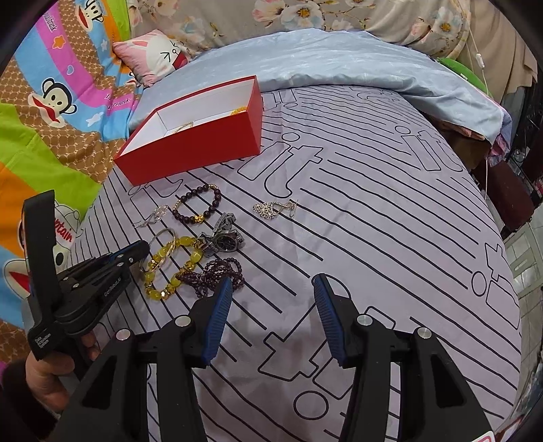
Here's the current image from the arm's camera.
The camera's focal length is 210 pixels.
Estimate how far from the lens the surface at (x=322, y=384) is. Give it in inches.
4.7 inches.
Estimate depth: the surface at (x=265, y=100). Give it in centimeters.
37.0 centimeters.
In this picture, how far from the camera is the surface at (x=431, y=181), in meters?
0.193 meters.
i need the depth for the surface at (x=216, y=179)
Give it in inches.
10.1 inches.
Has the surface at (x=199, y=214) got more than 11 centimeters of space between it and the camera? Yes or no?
Yes.
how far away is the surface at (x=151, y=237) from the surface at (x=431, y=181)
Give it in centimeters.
34.6 centimeters.
